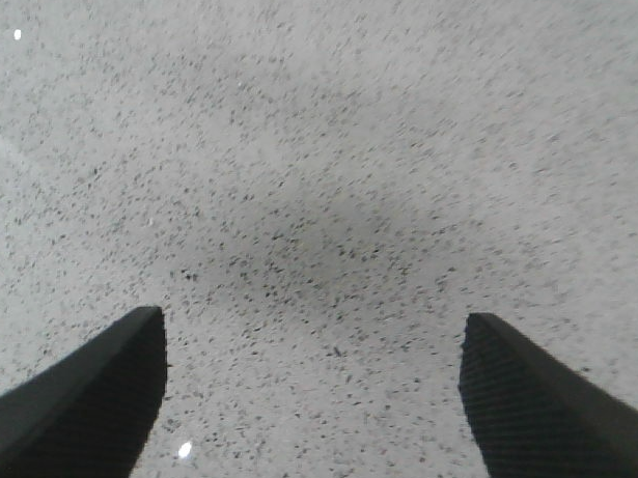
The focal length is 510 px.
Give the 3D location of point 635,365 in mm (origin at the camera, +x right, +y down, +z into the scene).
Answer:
(152, 61, 250)

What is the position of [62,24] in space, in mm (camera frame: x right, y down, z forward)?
(-157, -132, 311)

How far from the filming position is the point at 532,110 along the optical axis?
29.1cm

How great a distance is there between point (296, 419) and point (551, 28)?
0.267 meters

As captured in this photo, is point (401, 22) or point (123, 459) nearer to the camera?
point (123, 459)

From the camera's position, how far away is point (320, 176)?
0.282 metres

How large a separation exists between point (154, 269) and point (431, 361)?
14.8 cm

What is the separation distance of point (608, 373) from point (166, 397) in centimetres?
21.1

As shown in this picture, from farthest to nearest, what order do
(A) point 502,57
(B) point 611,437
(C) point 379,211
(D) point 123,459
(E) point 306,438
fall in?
(A) point 502,57, (C) point 379,211, (E) point 306,438, (D) point 123,459, (B) point 611,437

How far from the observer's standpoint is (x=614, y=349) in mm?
252

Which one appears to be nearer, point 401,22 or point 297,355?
point 297,355

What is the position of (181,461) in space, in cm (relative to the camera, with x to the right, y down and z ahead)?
(-6.3, 10.2, 23.9)

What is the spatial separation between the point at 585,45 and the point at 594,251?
0.420ft

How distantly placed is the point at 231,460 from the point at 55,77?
0.237 m

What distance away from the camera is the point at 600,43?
11.96 inches

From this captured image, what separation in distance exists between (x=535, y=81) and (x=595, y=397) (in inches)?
10.15

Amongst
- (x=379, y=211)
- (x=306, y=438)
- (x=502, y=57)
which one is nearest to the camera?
(x=306, y=438)

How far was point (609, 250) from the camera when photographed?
26.7 cm

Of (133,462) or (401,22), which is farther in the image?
(401,22)

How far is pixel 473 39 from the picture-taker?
0.305 metres

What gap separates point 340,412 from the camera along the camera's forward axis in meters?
0.245

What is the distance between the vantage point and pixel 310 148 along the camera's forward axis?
28.7 cm

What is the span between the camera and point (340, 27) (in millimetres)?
310
